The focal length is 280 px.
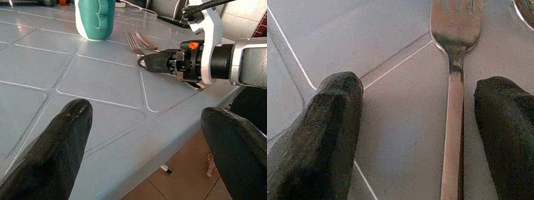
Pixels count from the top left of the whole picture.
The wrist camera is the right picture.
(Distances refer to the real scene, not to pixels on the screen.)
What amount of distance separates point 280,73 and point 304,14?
0.035 metres

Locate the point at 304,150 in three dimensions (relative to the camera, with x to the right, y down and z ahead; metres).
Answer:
(-0.021, 0.011, 0.062)

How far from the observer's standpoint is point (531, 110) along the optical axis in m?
0.074

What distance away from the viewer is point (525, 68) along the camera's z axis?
11.7 cm

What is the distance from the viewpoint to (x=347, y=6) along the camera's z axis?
0.133m

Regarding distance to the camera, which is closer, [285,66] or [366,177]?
[366,177]

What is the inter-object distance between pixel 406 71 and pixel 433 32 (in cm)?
2.3

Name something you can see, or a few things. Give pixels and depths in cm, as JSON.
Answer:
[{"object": "fork", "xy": [456, 24], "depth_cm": 12.5}]

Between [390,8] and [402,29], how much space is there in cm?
1.5

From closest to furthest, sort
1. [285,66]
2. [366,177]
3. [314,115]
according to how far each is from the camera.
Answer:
1. [314,115]
2. [366,177]
3. [285,66]

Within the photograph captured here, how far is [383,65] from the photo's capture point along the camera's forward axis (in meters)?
0.117

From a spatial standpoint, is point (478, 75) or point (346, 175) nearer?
point (346, 175)

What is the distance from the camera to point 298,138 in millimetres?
65

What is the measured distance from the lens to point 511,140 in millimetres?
74

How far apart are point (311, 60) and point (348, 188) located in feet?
0.186

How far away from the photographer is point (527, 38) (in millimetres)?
126

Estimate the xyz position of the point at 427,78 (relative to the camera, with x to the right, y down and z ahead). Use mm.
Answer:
(11, -9, 114)

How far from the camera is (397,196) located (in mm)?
90
